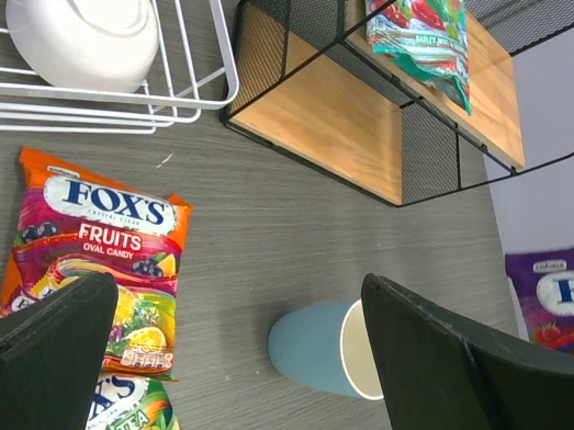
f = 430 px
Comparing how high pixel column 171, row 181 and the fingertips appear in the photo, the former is higher.
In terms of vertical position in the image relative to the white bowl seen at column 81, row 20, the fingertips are further down.
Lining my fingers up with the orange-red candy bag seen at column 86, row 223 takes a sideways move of 10.7 cm left.
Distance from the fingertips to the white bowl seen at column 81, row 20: 23.0 cm.
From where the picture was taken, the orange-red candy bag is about 29.8 cm away.
